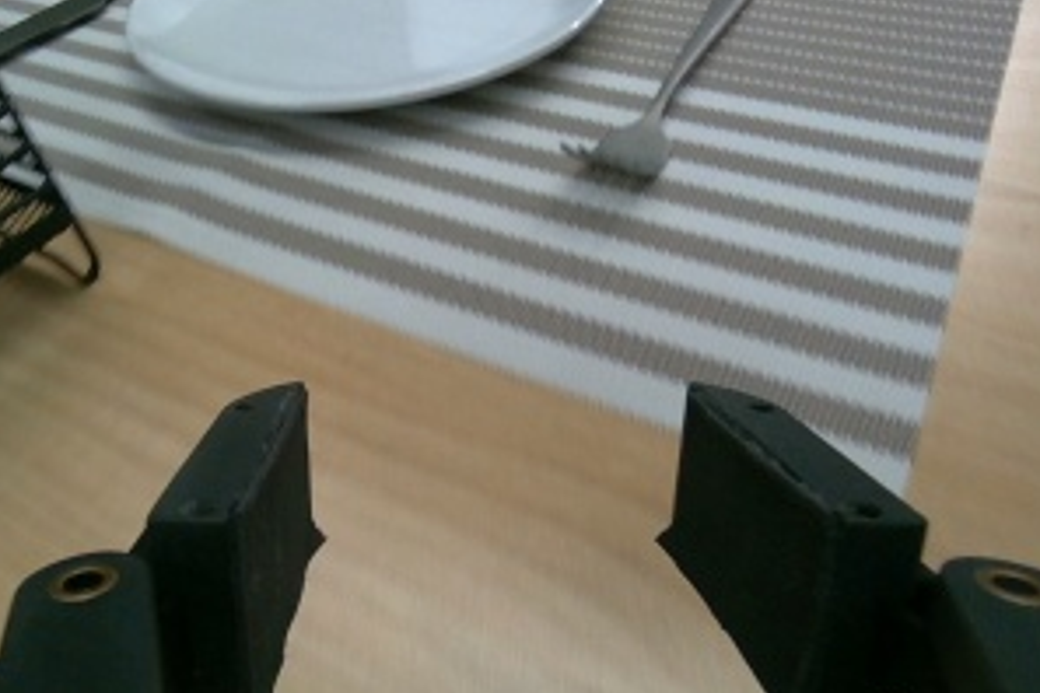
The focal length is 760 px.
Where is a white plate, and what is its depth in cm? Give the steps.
Pixel: (267, 43)
Edges: (131, 45), (562, 45)
Span in pixels = 562 - 131 = 431 px
Real span: about 16.9 cm
Distance = focal length * real span / span in pixels = 760 * 16.9 / 431 = 29.8 cm
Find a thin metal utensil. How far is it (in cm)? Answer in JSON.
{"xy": [628, 148], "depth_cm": 24.7}
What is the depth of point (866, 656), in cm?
7.1
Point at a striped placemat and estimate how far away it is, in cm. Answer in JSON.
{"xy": [754, 278], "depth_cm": 20.7}
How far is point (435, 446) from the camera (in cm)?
18.2
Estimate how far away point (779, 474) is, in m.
0.077
